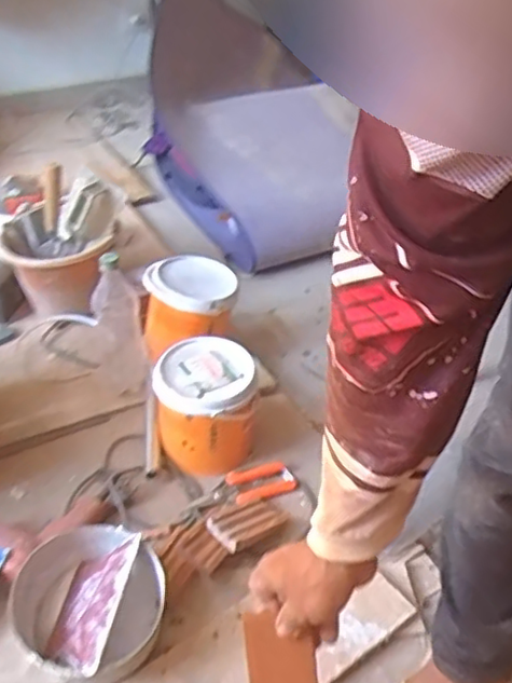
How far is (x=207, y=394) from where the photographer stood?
0.979 meters

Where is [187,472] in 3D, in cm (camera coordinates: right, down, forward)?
(-11.1, 20.6, 104.6)

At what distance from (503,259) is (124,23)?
217.6cm

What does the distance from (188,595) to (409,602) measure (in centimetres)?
28.9

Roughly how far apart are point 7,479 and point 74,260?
450mm

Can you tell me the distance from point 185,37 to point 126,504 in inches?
53.89

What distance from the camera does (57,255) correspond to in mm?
1307

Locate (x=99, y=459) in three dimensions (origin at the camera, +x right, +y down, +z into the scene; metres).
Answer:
(-0.259, 0.194, 1.076)

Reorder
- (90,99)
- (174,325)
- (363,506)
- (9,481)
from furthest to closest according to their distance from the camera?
(90,99), (174,325), (9,481), (363,506)

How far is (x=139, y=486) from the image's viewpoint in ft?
3.358

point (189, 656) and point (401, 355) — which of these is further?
point (189, 656)

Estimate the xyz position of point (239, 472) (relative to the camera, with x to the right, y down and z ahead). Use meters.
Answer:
(-0.028, 0.208, 1.064)

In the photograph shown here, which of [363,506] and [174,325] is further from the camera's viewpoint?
[174,325]

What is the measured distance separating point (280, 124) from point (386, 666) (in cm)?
149.5

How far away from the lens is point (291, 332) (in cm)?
139.7

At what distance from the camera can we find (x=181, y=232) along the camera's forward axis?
170.6 cm

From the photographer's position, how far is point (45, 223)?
1.288 meters

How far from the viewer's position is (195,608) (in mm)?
885

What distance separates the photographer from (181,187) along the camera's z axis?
1.883m

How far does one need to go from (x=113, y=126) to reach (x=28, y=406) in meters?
1.376

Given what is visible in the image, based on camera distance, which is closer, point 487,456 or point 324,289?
point 487,456

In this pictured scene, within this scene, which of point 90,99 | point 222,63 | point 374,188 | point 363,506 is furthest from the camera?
point 90,99

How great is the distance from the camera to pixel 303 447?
112.9cm
